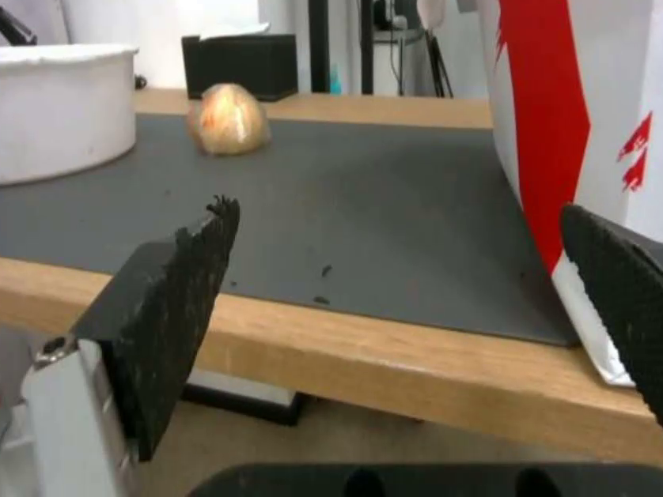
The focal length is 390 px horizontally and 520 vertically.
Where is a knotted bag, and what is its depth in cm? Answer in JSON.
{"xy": [228, 118], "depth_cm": 44.6}
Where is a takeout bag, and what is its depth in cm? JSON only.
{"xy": [621, 86], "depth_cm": 15.9}
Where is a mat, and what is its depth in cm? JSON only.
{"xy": [368, 197], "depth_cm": 37.1}
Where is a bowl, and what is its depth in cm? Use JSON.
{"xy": [59, 110], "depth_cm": 38.0}
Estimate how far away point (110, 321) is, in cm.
7.4
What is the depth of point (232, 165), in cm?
44.6
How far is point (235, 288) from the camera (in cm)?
25.6
